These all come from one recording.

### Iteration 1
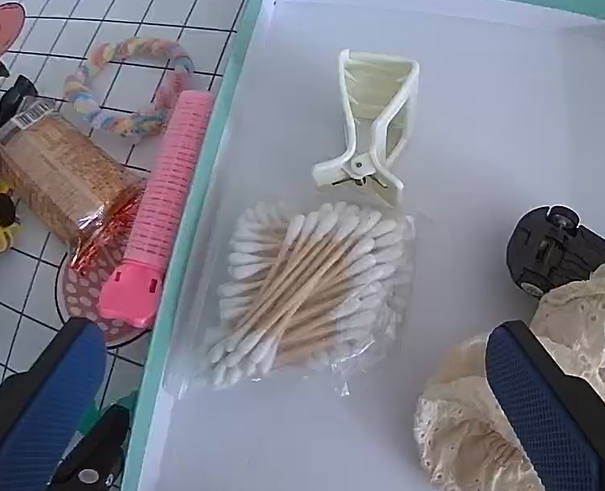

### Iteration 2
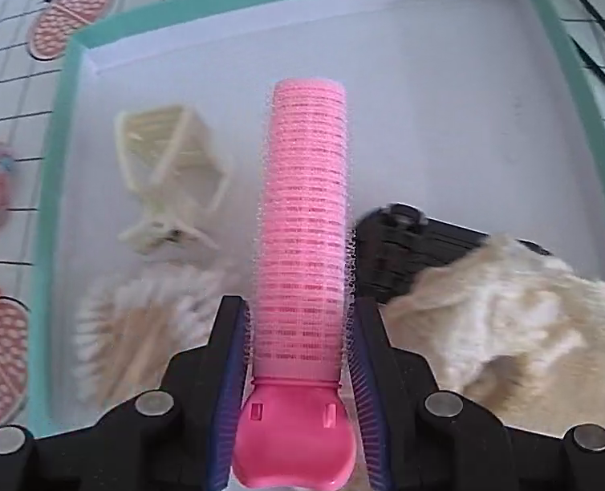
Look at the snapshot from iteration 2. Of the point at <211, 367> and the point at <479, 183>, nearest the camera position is the point at <211, 367>.
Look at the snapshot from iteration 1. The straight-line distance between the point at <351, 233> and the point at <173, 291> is 0.071 metres.
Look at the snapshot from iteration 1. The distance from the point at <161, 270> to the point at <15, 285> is 0.097 metres.
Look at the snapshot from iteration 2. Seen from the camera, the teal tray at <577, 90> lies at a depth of 0.171 metres.
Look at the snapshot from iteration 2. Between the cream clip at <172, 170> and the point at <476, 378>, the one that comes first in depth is the point at <476, 378>.
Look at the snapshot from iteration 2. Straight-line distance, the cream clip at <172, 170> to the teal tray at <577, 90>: 0.161 metres.
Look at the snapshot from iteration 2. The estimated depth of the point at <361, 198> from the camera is 0.198 metres.
